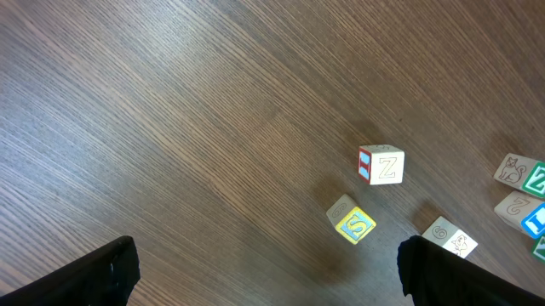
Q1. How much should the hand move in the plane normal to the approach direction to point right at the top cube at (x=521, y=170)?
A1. 24.1 cm right; 5.9 cm down

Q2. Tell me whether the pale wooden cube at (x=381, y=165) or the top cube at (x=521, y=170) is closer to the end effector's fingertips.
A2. the pale wooden cube

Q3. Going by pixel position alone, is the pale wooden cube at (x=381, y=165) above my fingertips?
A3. yes

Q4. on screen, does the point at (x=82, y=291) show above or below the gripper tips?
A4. below

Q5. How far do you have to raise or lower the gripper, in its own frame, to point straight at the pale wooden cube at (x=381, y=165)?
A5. 4.4 cm down

